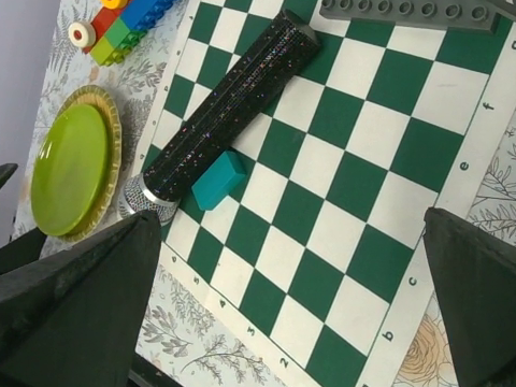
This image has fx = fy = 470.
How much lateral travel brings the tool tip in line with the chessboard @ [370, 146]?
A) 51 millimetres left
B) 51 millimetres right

B) 51 millimetres right

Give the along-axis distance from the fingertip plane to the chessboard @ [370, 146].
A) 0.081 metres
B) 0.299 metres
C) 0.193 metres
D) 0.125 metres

D) 0.125 metres

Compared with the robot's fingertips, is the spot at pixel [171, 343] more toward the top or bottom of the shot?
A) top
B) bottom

B) bottom

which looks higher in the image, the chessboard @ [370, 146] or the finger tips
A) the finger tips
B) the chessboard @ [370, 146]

B) the chessboard @ [370, 146]

